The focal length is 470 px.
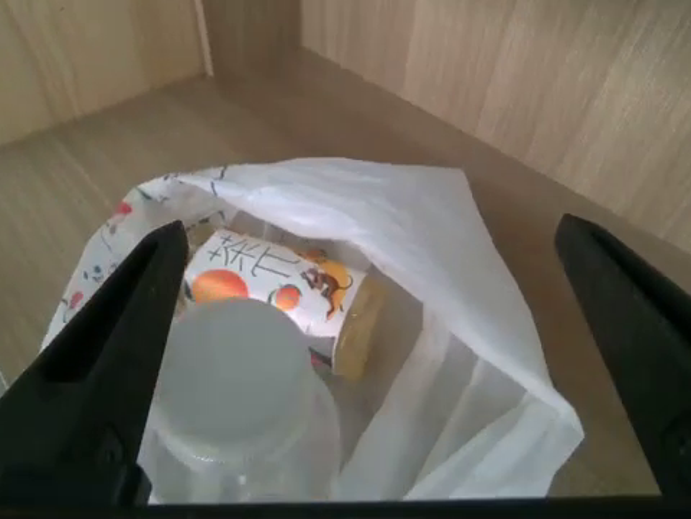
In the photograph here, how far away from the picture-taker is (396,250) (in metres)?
0.24

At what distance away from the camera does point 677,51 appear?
1.141 ft

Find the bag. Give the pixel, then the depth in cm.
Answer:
[376, 202], 25.3 cm

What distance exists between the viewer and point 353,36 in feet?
1.84

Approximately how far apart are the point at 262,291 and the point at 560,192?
32.5cm

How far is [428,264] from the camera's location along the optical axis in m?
0.24

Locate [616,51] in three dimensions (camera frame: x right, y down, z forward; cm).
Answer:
(21.5, -16.6, 37.5)

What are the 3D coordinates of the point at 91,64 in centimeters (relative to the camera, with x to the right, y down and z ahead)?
(-26.8, -20.6, 48.2)

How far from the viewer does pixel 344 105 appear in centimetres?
54.2

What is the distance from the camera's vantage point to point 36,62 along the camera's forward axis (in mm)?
448

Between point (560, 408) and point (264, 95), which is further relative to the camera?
point (264, 95)

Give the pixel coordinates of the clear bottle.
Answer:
[239,397]

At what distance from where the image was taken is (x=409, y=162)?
1.565 ft

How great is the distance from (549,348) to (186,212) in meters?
0.28

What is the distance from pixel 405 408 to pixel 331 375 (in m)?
0.06

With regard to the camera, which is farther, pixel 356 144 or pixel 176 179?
pixel 356 144

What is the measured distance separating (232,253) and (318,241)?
5.6cm

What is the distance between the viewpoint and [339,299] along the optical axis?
0.28 metres

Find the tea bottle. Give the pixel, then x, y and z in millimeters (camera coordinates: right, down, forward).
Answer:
(284,289), at (-37, 17, 281)

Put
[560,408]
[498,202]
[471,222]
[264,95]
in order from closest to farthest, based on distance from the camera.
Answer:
[560,408], [471,222], [498,202], [264,95]
